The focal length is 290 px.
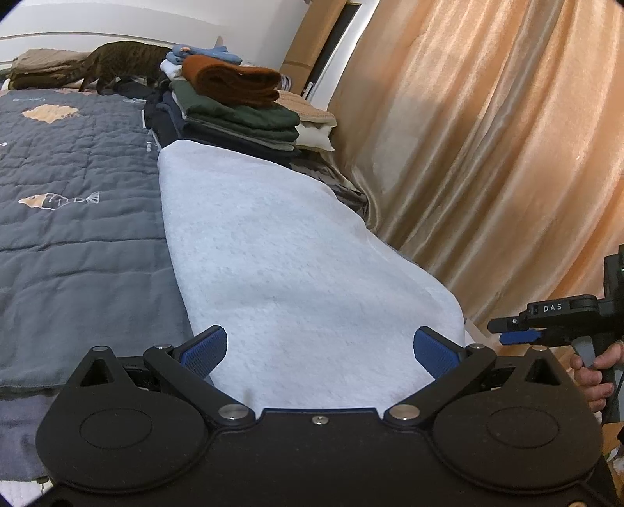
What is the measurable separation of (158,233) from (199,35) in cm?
170.2

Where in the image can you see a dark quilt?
[70, 187]

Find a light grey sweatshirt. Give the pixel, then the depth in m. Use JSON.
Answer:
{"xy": [273, 254], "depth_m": 0.255}

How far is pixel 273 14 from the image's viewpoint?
1436 millimetres

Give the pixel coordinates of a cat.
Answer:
[125,64]

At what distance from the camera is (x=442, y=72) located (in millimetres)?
964

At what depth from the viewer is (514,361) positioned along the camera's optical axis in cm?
7.2

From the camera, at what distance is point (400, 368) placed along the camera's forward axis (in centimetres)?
22.3

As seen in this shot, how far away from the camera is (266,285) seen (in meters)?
0.234

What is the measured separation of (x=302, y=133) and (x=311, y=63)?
62.1 cm

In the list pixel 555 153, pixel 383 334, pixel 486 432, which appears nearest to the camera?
pixel 486 432

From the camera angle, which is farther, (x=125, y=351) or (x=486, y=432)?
(x=125, y=351)

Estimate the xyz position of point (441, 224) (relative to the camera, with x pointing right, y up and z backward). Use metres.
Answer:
(0.422, 0.113, -0.956)

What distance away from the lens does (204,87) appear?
433 mm

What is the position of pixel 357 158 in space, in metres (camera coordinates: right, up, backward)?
(0.179, 0.467, -1.345)

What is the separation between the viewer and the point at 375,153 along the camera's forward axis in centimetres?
126.3

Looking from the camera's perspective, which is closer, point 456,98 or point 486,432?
point 486,432

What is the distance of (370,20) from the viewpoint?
120.8 cm

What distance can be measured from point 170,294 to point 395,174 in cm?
113.5

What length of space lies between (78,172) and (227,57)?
0.503 m
